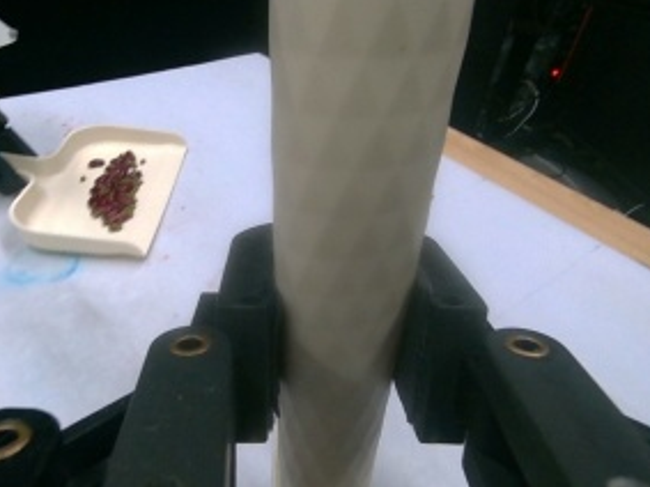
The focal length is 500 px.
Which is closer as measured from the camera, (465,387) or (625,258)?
(465,387)

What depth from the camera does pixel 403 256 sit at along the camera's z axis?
0.079 meters

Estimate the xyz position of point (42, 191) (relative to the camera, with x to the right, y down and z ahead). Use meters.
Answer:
(-0.233, -0.043, 0.394)

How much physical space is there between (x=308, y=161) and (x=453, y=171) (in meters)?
0.459

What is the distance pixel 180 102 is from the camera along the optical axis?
561 millimetres

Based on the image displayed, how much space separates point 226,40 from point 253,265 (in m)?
1.454

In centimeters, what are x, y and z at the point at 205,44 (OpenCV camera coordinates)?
(-33.0, -54.6, 135.9)

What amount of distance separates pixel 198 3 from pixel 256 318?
140.0cm

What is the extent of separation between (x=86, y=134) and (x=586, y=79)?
5.991 feet

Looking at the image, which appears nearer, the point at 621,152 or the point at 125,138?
the point at 125,138

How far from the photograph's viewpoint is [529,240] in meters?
0.428

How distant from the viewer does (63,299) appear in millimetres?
313

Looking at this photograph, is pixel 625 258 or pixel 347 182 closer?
pixel 347 182

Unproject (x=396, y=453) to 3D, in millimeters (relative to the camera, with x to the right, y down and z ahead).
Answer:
(35, 106, 252)

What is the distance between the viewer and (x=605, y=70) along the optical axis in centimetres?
174.2

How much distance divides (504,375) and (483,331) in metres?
0.012

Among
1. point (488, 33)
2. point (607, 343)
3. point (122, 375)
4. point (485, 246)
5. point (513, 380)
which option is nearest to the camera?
point (513, 380)

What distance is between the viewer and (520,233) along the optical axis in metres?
0.433

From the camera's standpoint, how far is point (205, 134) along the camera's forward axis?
1.674ft

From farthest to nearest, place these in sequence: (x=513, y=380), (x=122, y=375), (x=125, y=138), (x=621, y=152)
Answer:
(x=621, y=152)
(x=125, y=138)
(x=122, y=375)
(x=513, y=380)

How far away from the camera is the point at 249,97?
59.2 centimetres

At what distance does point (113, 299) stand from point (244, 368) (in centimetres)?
27.2

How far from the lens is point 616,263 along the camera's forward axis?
1.362 feet
